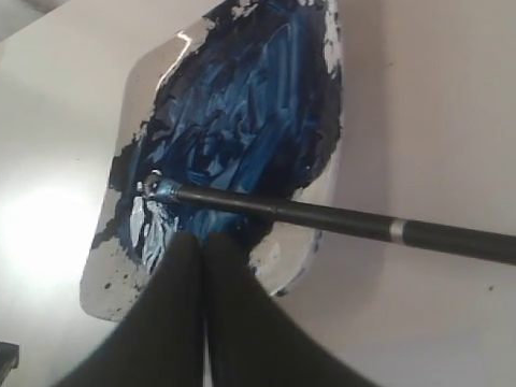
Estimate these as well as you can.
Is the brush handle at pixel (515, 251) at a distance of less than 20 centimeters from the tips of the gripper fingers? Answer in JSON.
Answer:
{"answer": true}
